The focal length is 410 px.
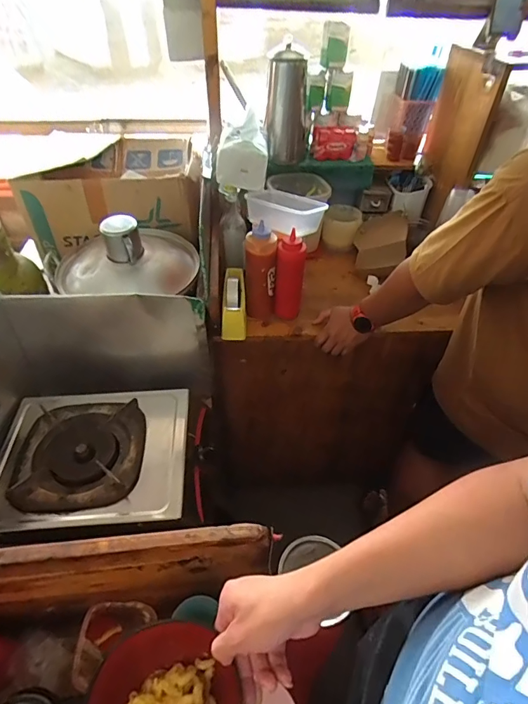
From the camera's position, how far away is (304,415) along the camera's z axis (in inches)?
46.84

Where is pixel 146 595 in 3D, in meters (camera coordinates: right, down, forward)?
(-0.159, 0.332, 0.560)

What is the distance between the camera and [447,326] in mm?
1028

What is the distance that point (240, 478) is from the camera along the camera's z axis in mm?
1369

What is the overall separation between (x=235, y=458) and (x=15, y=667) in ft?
2.756

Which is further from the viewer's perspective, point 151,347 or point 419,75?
point 419,75

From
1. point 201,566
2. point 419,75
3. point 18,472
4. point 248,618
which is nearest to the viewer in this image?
point 248,618

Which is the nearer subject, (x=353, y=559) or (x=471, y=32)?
(x=353, y=559)

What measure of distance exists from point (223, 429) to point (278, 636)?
0.900 metres

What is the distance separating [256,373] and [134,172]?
27.60 inches

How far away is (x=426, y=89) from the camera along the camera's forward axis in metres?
1.282

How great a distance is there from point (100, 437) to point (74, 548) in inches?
13.81

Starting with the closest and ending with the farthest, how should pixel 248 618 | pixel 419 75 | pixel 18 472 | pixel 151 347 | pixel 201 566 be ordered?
pixel 248 618, pixel 201 566, pixel 18 472, pixel 151 347, pixel 419 75

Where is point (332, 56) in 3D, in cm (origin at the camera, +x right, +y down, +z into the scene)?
(18.8, -80.8, 112.6)

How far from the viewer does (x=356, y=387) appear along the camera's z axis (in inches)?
43.23

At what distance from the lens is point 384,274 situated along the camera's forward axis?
1098 mm

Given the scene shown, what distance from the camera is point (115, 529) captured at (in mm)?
653

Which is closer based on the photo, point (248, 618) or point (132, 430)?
point (248, 618)

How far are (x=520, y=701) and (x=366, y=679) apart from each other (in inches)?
11.95

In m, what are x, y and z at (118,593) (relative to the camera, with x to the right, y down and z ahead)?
(-0.193, 0.321, 0.546)

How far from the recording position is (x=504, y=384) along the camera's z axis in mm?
732

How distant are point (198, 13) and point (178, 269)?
64.1 cm

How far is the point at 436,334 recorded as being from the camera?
0.995m
